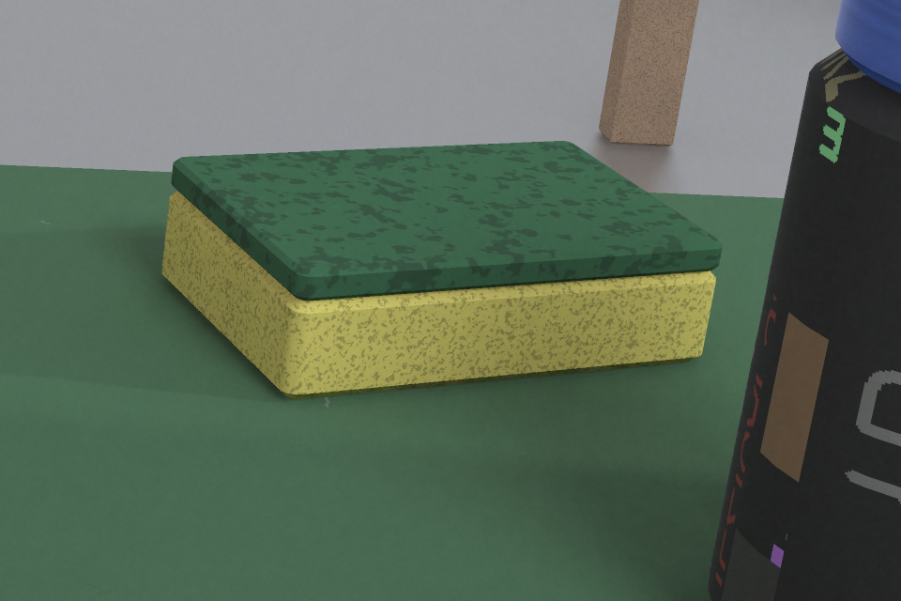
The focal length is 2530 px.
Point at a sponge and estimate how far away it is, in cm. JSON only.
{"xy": [435, 265], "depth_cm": 46.0}
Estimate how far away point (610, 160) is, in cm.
315.9
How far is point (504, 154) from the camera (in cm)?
52.3
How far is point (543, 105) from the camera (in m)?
3.33
